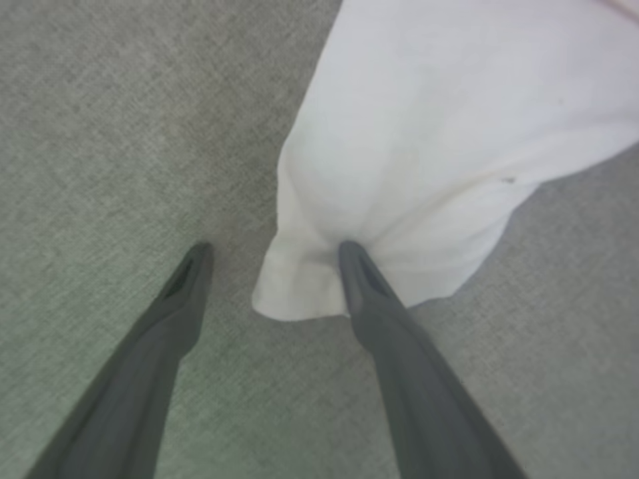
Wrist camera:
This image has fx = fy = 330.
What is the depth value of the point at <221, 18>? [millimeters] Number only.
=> 68
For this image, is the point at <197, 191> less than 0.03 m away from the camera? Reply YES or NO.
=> NO
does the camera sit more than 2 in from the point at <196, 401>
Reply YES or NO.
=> YES
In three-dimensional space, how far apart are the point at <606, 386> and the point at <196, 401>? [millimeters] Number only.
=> 126
